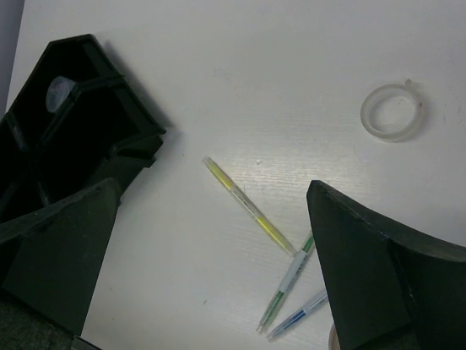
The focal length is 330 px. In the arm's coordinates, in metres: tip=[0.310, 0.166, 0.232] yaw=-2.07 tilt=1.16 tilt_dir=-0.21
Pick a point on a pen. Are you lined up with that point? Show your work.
Pen: at (225, 180)
Going straight down, the gripper lands at: (337, 202)
Error right in the image ≈ -0.124 m
Error up in the image ≈ 0.027 m
Image right, in the arm's axes = (cos(yaw), sin(yaw)) = (cos(-2.07), sin(-2.07)) = (-0.479, -0.878)
Image up, in the arm's axes = (-sin(yaw), cos(yaw)) = (0.878, -0.479)
Move = error right × image right + error up × image up = -0.124 × (-0.479, -0.878) + 0.027 × (0.878, -0.479) = (0.083, 0.096) m
Goal = tip + move = (0.310, 0.166) + (0.083, 0.096) = (0.393, 0.262) m
Distance to move = √(0.083² + 0.096²) = 0.127 m
Lined up (within 0.02 m)? 0.127 ≥ 0.02, so no
